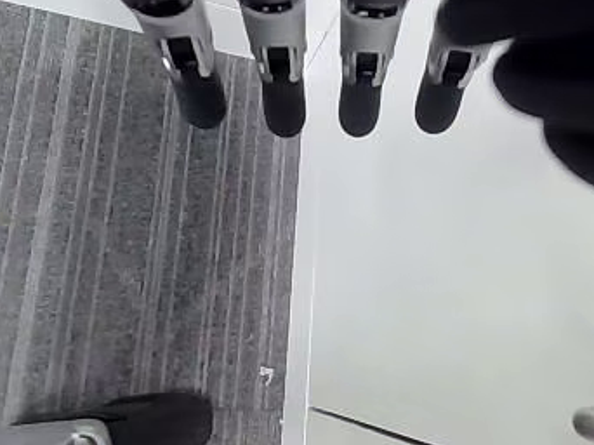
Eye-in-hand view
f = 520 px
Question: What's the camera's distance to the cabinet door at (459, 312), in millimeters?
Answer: 360 mm

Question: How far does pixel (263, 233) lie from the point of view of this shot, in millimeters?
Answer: 677 mm

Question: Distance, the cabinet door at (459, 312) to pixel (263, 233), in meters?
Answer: 0.357 m

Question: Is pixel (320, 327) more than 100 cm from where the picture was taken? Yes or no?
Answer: no

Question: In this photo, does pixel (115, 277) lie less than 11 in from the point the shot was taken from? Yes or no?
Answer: no

